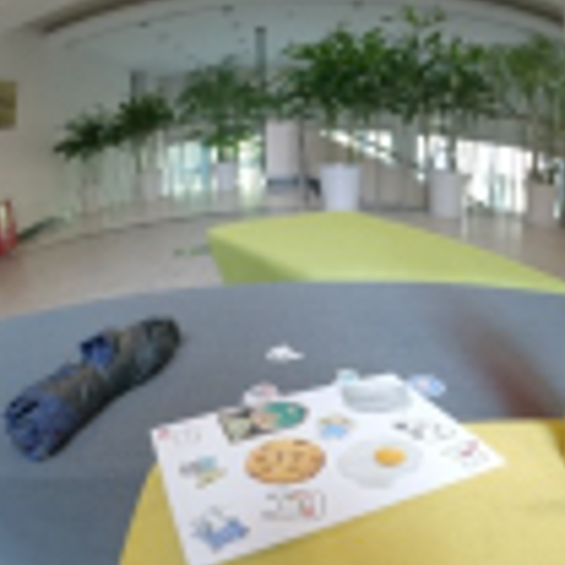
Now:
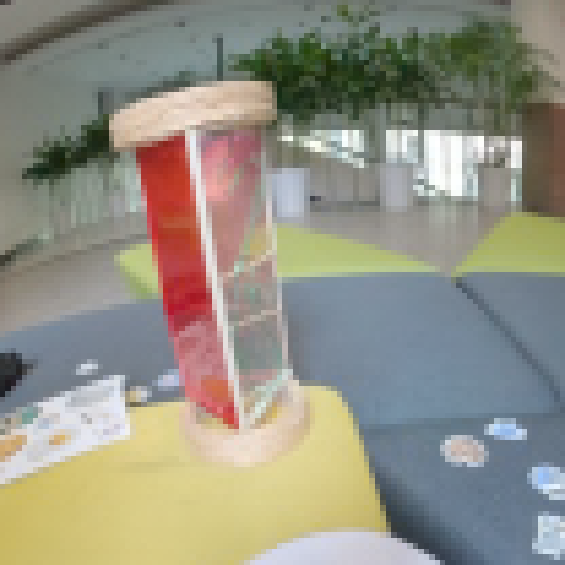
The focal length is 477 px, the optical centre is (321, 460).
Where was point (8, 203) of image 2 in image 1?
[36, 176]
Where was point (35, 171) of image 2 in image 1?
[67, 145]
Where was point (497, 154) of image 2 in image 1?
[549, 171]
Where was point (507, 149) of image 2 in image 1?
[557, 166]
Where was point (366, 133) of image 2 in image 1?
[416, 137]
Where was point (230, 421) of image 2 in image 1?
out of view
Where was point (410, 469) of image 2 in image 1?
out of view
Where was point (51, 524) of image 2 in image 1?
out of view
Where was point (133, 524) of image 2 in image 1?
out of view
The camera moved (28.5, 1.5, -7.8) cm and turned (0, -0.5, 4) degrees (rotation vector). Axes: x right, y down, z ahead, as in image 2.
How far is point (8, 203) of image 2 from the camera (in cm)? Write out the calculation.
Match in image 1: (36, 176)
Lens distortion: too large to triangulate
Depth by eye ≈ 434.7 cm
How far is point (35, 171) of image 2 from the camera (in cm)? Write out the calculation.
Match in image 1: (67, 145)
Lens distortion: too large to triangulate
Depth by eye ≈ 458.4 cm
